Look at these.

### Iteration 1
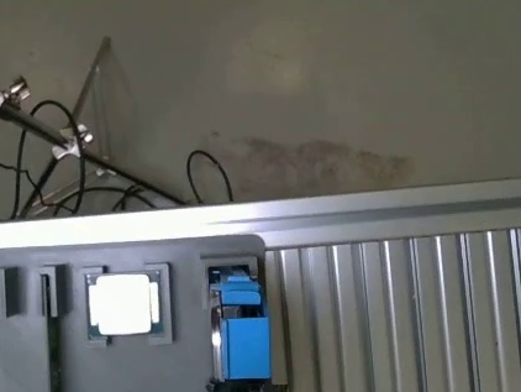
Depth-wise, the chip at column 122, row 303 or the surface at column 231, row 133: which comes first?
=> The chip at column 122, row 303

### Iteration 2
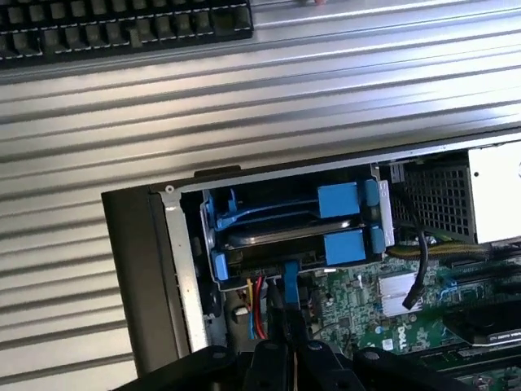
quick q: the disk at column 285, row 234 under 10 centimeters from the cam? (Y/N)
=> N
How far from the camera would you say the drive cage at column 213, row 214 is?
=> 23.3 centimeters
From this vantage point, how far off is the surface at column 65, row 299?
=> 35.9 centimeters
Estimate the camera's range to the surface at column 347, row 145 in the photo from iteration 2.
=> 37.3 centimeters
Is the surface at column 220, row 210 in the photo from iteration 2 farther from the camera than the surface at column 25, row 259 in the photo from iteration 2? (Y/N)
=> N
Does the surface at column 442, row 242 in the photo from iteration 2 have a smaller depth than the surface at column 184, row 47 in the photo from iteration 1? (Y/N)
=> Y
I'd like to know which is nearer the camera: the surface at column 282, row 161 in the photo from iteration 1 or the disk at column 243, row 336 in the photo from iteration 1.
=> The disk at column 243, row 336 in the photo from iteration 1
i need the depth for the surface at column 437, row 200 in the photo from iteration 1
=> 38.4 centimeters
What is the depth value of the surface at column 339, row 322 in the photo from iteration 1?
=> 37.2 centimeters
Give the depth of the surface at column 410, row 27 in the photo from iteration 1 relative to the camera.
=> 128.9 centimeters
